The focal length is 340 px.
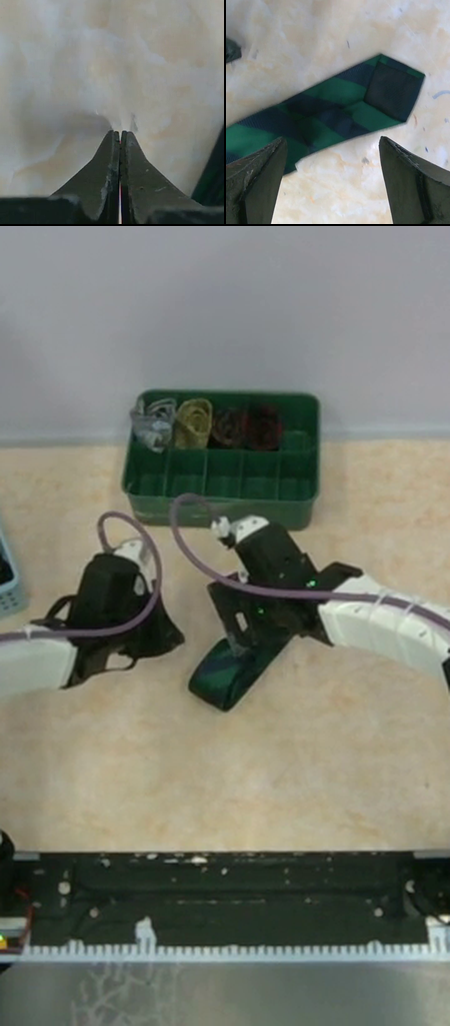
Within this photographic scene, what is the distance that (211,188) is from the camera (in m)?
0.187

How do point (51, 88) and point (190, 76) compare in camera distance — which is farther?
point (190, 76)

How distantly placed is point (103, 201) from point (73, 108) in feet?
0.244

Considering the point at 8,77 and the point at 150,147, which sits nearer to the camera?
the point at 8,77

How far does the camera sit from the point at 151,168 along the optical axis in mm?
104

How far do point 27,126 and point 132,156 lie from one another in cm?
5.1

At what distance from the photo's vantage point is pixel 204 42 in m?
0.170

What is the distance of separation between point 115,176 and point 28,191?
0.064 m

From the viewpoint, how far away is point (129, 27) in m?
0.151

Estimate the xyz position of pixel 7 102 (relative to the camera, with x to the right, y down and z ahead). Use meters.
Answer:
(-0.042, -0.004, 0.136)

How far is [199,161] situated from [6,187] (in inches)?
3.95

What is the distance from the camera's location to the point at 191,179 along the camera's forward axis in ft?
0.601

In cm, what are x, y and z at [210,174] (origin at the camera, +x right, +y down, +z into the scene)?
(5.4, 3.4, 18.7)

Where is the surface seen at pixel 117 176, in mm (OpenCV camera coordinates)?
(2, 18, 99)

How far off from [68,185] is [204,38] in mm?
114

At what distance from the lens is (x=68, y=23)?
0.458ft

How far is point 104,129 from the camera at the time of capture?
6.13 inches

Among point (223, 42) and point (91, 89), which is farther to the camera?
point (223, 42)

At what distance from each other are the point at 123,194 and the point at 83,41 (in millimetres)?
78

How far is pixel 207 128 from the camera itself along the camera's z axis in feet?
0.594

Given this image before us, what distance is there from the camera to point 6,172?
0.142 metres
